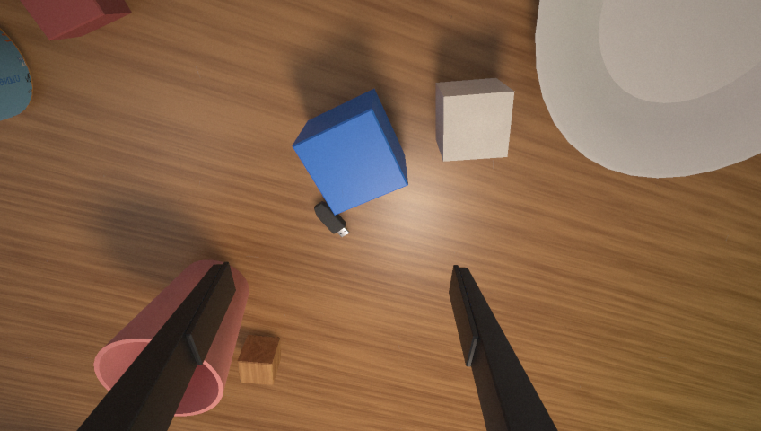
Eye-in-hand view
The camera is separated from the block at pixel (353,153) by 198 mm.
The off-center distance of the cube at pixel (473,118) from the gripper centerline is 65 mm right.
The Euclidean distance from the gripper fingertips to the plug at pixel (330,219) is 143 mm.
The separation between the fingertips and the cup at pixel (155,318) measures 172 mm.
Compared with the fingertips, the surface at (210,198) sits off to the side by 111 mm left.
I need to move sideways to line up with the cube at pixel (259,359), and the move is 92 mm left.
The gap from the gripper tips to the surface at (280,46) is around 157 mm.
